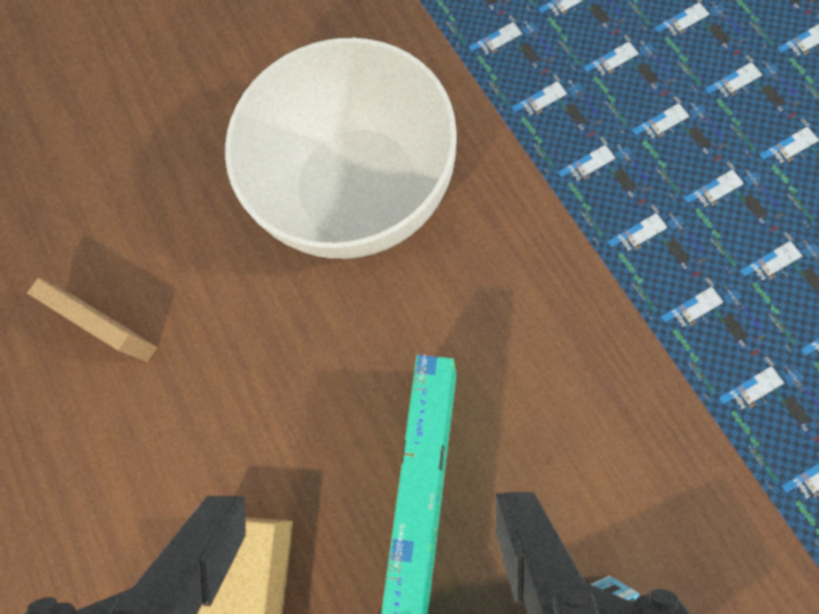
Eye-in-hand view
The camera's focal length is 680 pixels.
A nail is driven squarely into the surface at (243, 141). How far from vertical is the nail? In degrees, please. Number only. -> 82
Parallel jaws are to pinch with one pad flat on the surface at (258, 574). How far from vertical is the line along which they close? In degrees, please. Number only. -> 0
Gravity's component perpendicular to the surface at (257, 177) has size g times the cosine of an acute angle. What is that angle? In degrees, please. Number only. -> 66
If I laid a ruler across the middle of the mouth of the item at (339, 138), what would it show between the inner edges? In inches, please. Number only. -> 5.2
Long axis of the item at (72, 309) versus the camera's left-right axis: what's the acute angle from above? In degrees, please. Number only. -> 31
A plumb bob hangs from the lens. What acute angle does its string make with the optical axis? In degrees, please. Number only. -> 17
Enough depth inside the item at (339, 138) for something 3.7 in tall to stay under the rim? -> Nope.
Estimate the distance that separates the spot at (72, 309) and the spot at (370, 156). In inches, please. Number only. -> 8.3
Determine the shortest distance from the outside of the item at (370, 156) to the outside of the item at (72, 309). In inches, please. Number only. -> 4.0
